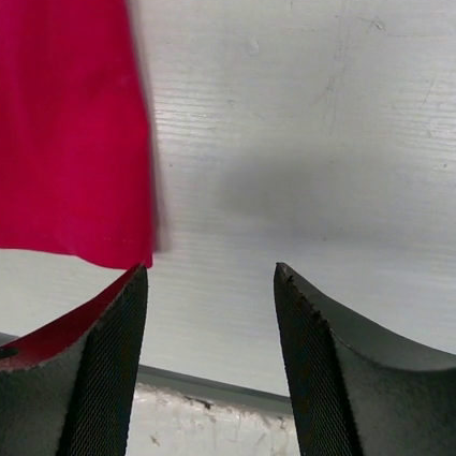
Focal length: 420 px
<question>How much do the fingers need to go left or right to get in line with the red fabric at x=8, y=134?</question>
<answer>About 9.1 cm left, I think.</answer>
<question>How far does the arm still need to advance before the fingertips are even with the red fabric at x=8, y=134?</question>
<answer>Approximately 6.4 cm.</answer>
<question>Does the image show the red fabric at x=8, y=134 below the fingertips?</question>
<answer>No.</answer>
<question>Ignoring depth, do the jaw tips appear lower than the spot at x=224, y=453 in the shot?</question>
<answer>No.</answer>
